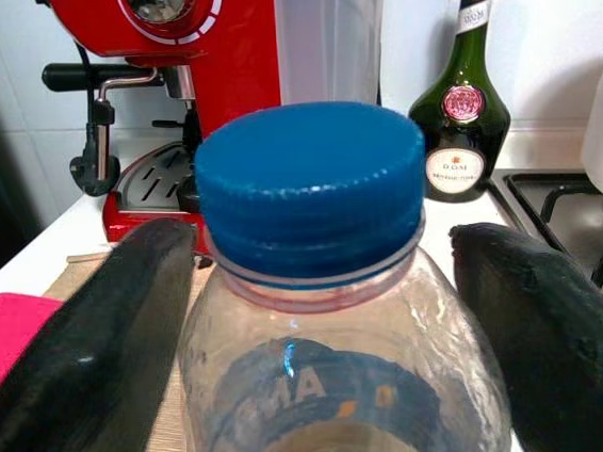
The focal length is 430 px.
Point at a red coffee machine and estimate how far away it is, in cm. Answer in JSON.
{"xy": [246, 26], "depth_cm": 28.8}
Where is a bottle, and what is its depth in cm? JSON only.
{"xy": [461, 116], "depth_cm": 40.1}
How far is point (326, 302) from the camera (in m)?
0.064
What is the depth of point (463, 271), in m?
0.089
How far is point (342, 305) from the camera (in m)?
0.065
